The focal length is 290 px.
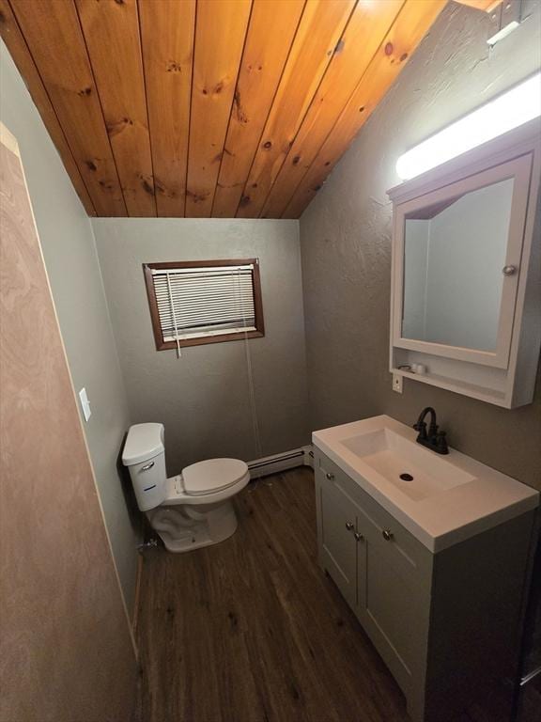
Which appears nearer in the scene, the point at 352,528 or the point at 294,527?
the point at 352,528

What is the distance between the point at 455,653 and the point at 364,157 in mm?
2076

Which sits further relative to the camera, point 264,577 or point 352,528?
point 264,577

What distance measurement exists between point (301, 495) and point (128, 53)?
8.50ft

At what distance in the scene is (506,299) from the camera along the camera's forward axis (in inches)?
35.5

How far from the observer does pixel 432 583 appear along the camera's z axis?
0.84 metres

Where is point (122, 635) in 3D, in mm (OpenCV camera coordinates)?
(-579, 1075, 1117)

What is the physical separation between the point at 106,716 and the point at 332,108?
7.95 ft

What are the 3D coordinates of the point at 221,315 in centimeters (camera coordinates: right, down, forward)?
(-38, -36, 223)

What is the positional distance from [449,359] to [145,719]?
6.05 feet

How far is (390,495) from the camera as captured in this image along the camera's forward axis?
3.22 feet

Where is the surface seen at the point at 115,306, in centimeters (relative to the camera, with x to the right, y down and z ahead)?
(-105, -36, 192)

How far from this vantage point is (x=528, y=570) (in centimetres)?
100

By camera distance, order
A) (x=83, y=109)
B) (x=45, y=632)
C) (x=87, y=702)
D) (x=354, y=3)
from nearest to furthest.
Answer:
(x=45, y=632), (x=87, y=702), (x=354, y=3), (x=83, y=109)

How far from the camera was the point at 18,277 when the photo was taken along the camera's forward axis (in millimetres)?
708

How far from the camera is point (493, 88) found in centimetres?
92

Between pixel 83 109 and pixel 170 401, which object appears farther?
pixel 170 401

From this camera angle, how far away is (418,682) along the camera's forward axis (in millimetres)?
953

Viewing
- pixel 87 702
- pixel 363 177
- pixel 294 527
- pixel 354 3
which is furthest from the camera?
pixel 294 527

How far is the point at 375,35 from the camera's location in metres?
1.06

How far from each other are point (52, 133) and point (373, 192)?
1.47 meters

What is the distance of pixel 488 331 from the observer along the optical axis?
1003 millimetres

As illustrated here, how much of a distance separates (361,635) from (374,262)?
71.1 inches
